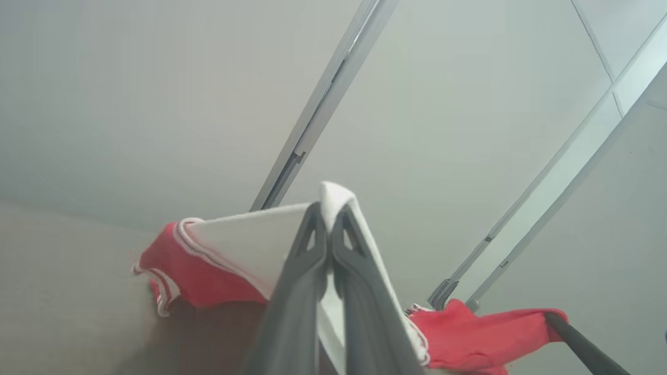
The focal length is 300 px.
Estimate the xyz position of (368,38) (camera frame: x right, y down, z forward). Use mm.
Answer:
(76, -330, 651)

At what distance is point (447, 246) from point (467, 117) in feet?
1.806

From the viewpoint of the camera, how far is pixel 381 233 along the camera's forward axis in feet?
3.339

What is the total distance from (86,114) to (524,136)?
1.233 m

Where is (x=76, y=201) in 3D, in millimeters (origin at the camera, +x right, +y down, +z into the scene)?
(-510, 29, 589)

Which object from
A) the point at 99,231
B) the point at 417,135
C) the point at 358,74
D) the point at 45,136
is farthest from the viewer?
the point at 417,135

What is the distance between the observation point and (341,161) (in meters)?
0.806

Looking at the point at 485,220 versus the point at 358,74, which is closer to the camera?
the point at 358,74

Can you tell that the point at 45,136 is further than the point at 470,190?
No

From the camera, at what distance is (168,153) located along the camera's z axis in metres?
0.615

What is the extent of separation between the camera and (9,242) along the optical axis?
304 mm

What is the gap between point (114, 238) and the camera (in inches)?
15.31

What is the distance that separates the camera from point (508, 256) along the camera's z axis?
126.7 centimetres

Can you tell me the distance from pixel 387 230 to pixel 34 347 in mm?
893

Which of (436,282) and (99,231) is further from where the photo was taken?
(436,282)

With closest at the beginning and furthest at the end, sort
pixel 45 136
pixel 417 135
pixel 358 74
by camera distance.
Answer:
pixel 45 136 → pixel 358 74 → pixel 417 135

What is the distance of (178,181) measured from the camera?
25.84 inches

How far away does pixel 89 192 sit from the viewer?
1.940 feet

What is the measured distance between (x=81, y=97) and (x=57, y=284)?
14.08 inches

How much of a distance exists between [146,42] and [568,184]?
1444 millimetres

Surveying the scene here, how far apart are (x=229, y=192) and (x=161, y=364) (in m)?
0.476

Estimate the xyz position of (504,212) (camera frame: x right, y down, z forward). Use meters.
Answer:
(0.707, 0.106, 1.263)

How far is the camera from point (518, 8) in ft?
2.507
